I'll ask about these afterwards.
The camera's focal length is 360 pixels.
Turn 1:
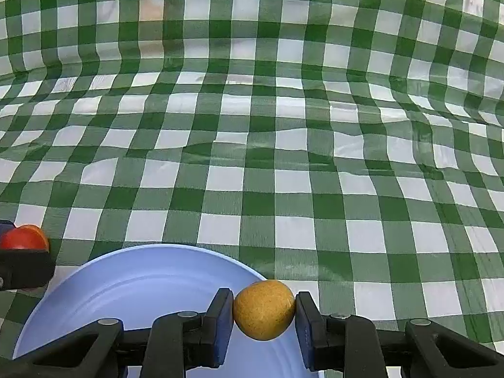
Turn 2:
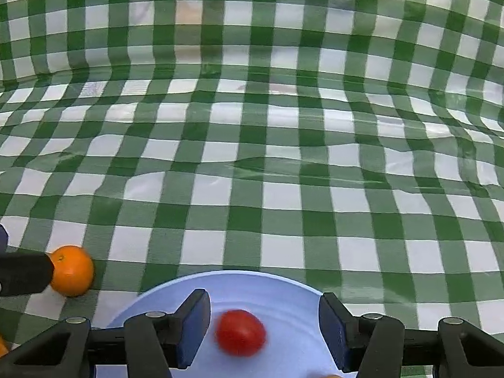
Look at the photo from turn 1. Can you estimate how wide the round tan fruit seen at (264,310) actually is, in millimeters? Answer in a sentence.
From the image, the width of the round tan fruit seen at (264,310) is estimated at 24 mm.
